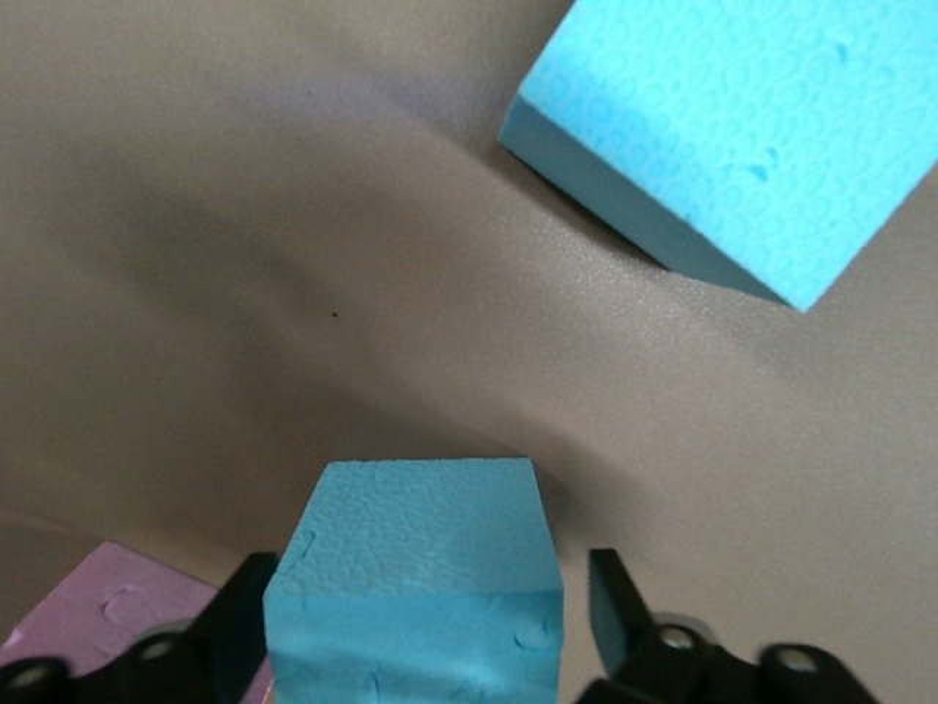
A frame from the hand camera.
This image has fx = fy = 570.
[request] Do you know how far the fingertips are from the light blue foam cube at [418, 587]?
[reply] 5.8 centimeters.
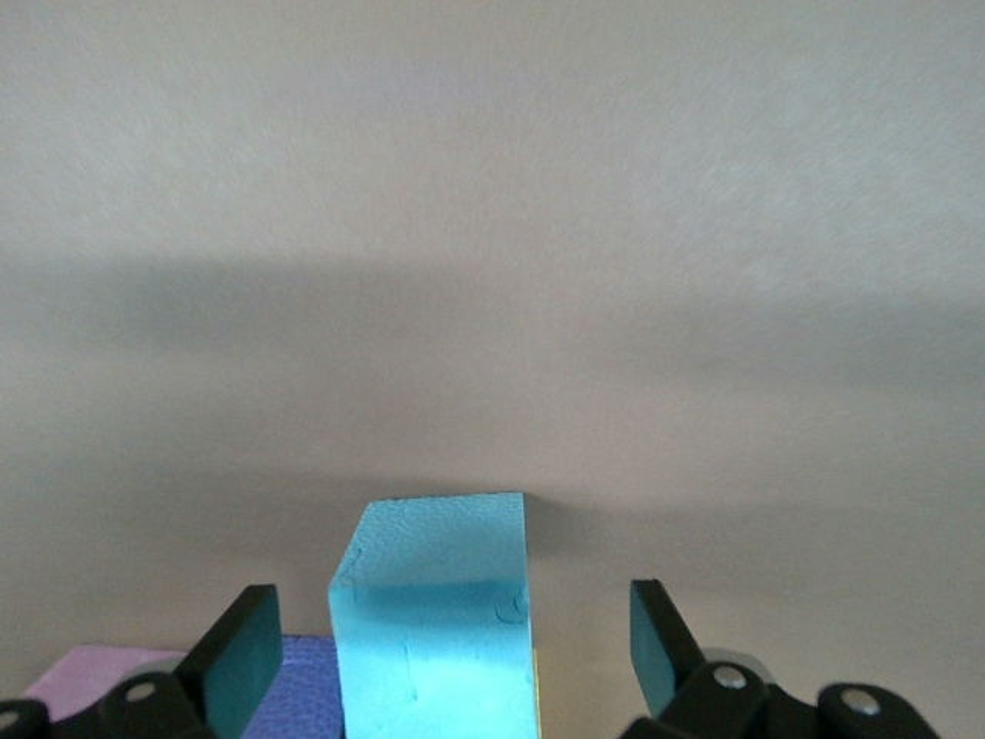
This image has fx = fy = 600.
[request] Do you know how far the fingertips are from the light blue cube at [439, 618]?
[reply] 1.4 centimeters.
